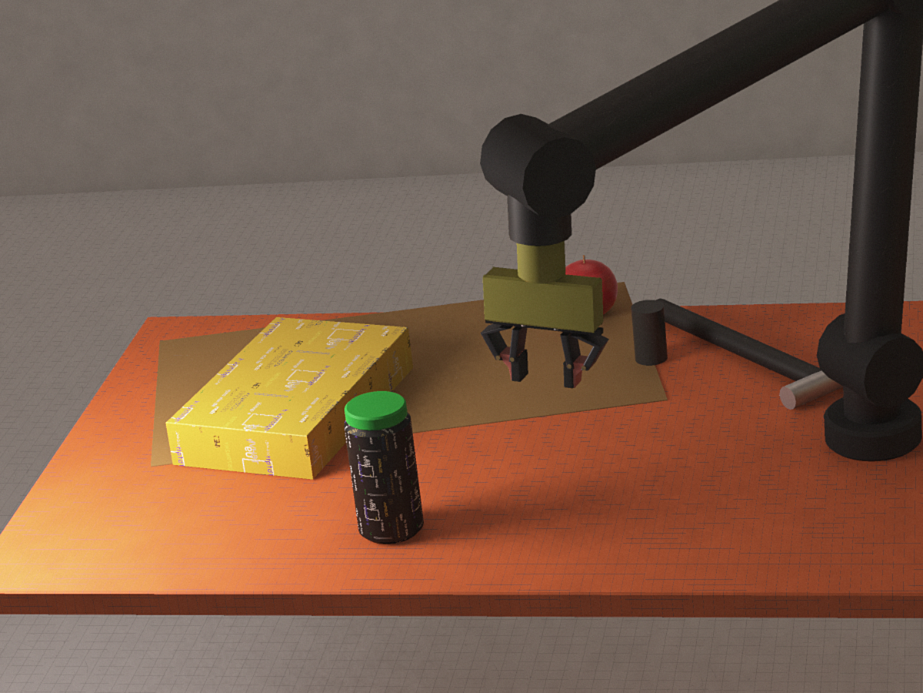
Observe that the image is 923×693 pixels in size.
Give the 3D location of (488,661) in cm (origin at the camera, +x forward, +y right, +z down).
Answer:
(353.4, 3.8, 45.6)

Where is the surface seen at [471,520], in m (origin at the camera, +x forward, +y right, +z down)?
(2.569, 0.011, 0.182)

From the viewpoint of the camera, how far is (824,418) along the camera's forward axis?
2.628 meters

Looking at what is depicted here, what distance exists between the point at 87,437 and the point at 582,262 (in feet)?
2.079

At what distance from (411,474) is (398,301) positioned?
223.0 cm

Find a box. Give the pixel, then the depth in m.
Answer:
(288,397), 2.753 m

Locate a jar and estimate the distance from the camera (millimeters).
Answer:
[383,467], 2496 millimeters

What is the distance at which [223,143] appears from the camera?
5.364 m

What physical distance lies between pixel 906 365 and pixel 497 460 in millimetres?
457

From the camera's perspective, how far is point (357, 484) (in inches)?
99.17

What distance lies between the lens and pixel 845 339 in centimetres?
258.0

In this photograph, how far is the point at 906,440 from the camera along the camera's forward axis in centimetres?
259.0

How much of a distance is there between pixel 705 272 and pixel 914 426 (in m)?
2.129

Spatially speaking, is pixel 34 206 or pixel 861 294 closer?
pixel 861 294

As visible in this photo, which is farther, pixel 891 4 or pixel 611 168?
pixel 611 168

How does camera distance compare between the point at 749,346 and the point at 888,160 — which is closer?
the point at 888,160

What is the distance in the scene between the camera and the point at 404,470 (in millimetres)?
2508

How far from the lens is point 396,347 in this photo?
9.405 ft

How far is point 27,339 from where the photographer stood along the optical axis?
4754 mm
